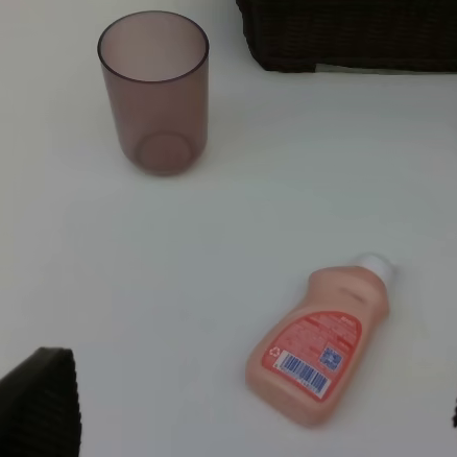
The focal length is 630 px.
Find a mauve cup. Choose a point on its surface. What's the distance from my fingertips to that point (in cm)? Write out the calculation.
Where the fingertips would meet: at (267, 364), depth ≈ 12.4 cm
Mauve cup: at (153, 52), depth ≈ 43.7 cm
Forward = object depth − fingertip depth = 43.7 − 12.4 = 31.3 cm
Right of the fingertips ≈ -7.0 cm
Down from the fingertips ≈ -13.9 cm
Total distance = √(forward² + right² + down²) = √(31.3² + (-7.0)² + (-13.9)²) = 35.0 cm
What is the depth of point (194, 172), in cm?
46.7
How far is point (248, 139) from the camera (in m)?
0.489
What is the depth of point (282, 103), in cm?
51.2
